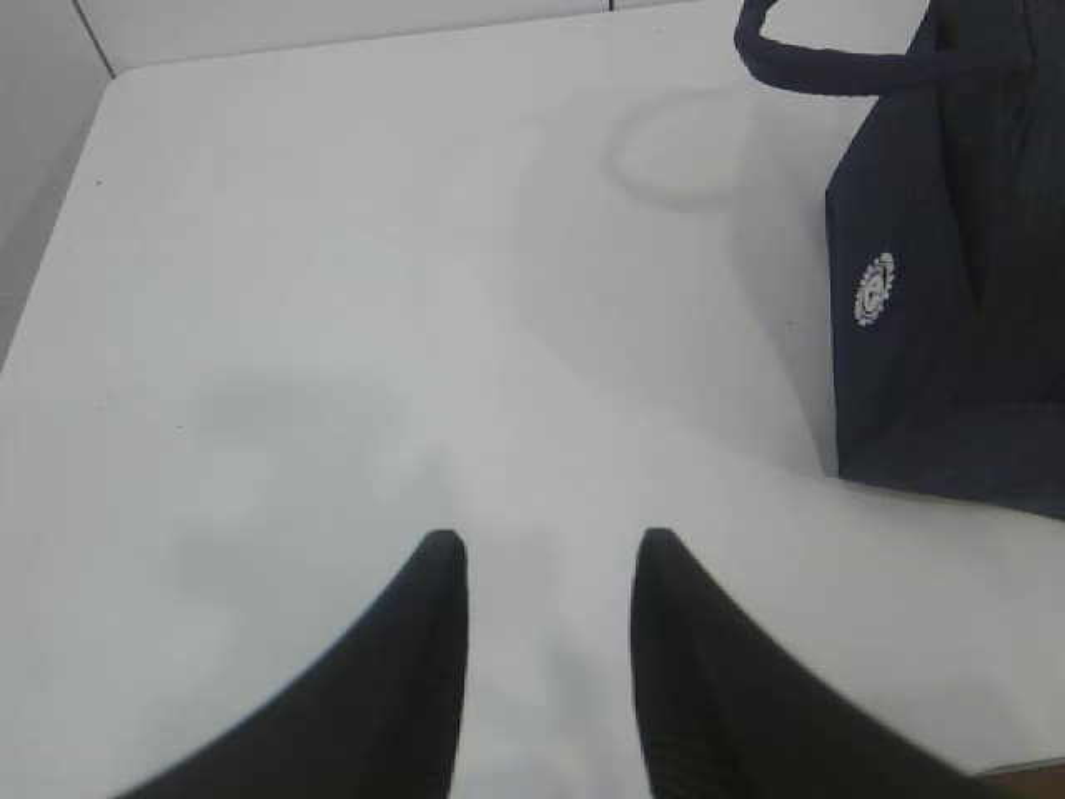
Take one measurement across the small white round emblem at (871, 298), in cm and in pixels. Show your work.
Actual span ≈ 3.4 cm
Edge pixels: (862, 326), (886, 252)
Span in the image = √((886 − 862)² + (326 − 252)²) = 78 px
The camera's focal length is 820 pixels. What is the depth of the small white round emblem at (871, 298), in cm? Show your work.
Distance from the camera = focal length × actual span / span in the image = 820 × 3.4 / 78 = 35.7 cm
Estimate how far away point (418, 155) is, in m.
0.563
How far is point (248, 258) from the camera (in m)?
0.511
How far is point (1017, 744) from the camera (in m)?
0.323
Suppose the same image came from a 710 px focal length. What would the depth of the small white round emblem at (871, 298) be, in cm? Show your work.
Distance from the camera = focal length × actual span / span in the image = 710 × 3.4 / 78 = 30.9 cm
